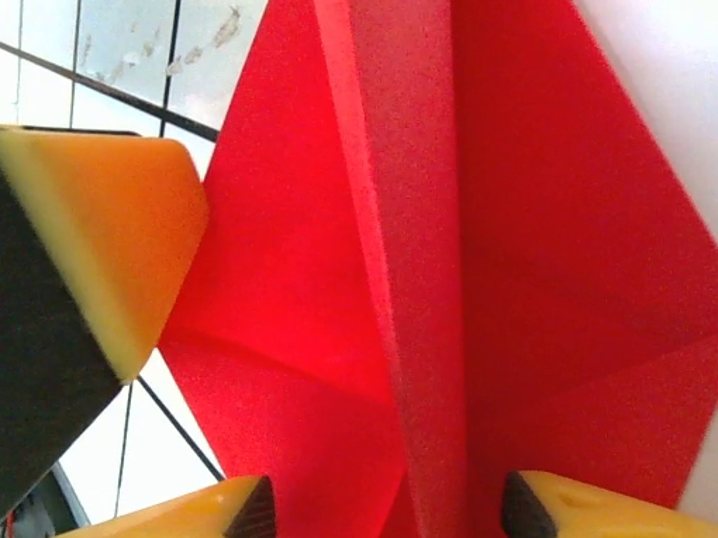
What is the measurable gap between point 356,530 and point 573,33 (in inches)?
4.03

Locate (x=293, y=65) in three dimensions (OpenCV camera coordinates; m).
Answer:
(-0.013, -0.040, 0.113)

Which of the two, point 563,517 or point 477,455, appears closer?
point 563,517

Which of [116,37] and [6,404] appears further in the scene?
[116,37]

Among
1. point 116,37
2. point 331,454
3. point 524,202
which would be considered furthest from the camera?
point 116,37

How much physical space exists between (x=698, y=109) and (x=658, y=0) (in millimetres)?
17

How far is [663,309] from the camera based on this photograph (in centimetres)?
7.6

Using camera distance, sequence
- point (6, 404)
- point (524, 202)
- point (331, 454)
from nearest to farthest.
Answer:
point (6, 404) → point (524, 202) → point (331, 454)

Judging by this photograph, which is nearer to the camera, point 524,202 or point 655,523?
point 655,523

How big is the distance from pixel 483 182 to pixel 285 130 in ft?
0.148

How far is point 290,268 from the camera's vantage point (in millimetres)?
119

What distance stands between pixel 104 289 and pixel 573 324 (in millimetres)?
67

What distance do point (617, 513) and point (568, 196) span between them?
0.045 metres

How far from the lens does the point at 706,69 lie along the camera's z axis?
0.075 meters

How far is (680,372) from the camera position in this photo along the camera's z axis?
0.075m

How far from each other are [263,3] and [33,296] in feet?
0.369

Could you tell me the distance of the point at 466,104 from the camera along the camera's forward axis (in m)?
0.090

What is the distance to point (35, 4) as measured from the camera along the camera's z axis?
0.306m

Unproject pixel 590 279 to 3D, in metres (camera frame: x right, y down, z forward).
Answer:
(0.035, 0.002, 0.082)

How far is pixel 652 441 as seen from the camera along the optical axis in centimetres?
7.8

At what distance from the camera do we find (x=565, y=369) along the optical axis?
0.085m

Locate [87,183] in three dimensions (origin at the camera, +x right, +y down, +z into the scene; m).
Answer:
(-0.034, -0.011, 0.071)

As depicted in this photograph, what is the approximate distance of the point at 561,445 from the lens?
0.086 m
